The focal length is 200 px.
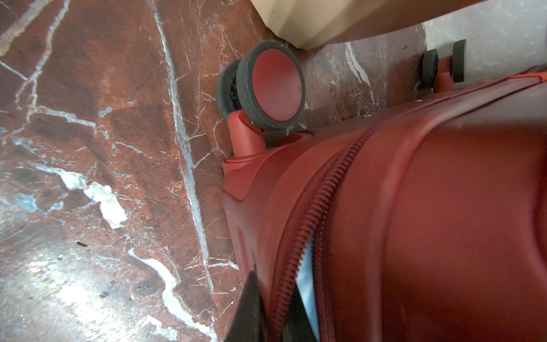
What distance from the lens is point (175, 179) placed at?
0.152 metres

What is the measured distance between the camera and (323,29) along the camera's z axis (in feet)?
0.481

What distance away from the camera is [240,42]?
16.6cm

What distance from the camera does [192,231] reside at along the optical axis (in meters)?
0.164

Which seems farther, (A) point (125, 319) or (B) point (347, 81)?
(B) point (347, 81)

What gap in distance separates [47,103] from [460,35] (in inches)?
19.45

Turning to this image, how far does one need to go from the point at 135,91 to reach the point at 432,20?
0.434m

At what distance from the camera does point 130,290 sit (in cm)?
14.5

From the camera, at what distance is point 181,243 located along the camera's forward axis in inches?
6.30

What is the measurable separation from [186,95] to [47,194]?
0.102 metres

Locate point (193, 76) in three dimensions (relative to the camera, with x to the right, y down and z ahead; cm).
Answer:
(-6.2, -6.8, 15.0)

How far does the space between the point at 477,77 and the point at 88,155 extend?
1.655 ft

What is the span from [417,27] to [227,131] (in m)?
0.345

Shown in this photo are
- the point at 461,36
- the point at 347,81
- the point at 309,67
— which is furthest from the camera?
the point at 461,36

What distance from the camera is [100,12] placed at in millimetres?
120

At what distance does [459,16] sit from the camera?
0.298 metres

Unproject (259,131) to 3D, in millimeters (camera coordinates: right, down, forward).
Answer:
(-10, -25, 135)

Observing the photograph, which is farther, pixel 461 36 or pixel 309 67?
pixel 461 36

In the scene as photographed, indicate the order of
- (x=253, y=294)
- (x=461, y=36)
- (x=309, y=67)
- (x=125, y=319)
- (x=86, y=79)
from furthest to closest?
(x=461, y=36) > (x=309, y=67) > (x=125, y=319) > (x=86, y=79) > (x=253, y=294)

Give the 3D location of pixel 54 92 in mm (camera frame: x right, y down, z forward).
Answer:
(-128, -43, 113)

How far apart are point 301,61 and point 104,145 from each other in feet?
0.591

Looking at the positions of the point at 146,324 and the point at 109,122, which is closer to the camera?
the point at 109,122

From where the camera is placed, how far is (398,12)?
0.385 ft
